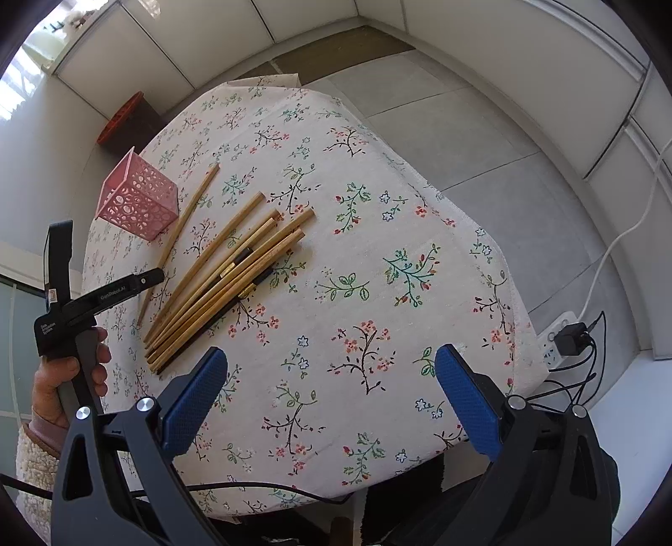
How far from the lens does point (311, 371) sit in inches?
7.87

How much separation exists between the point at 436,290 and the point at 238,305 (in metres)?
0.177

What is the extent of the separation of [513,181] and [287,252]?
52.7 centimetres

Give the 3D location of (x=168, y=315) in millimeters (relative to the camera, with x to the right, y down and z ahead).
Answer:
(-192, 45, 260)

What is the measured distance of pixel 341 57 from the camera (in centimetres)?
71.6

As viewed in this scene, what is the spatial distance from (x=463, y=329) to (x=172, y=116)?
1.364 m

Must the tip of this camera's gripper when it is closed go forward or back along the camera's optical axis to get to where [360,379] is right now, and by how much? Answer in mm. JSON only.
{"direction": "forward", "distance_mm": 59}

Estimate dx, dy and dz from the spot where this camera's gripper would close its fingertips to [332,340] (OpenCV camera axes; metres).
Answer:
(-0.001, 0.014, 0.073)

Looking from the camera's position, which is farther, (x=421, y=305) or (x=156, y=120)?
(x=156, y=120)

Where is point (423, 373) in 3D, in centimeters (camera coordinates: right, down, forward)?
(6.9, 7.2, 17.6)

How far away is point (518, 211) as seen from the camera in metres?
0.426

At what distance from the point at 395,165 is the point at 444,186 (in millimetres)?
292

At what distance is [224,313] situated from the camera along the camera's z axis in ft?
0.777

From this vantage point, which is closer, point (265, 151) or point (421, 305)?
point (421, 305)

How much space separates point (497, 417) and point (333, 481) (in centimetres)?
17.5

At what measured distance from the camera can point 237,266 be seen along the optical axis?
23.8cm

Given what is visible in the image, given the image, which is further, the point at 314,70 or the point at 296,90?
the point at 314,70

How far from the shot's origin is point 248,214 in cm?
26.1

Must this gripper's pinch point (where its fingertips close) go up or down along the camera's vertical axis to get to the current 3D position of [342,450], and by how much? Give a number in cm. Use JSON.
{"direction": "down", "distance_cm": 10.3}

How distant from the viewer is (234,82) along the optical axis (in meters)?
0.388

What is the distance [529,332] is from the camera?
0.158 meters

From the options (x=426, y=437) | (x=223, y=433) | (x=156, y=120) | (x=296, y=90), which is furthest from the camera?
(x=156, y=120)

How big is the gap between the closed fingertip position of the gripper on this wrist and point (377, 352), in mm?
73

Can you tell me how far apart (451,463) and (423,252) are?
462 mm

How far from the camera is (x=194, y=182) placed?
310 mm

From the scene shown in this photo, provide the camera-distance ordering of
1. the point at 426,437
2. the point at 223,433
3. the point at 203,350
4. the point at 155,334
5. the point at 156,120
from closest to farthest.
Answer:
the point at 426,437 < the point at 223,433 < the point at 203,350 < the point at 155,334 < the point at 156,120

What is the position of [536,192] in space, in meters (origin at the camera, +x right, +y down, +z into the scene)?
(0.458, -0.190, 0.420)
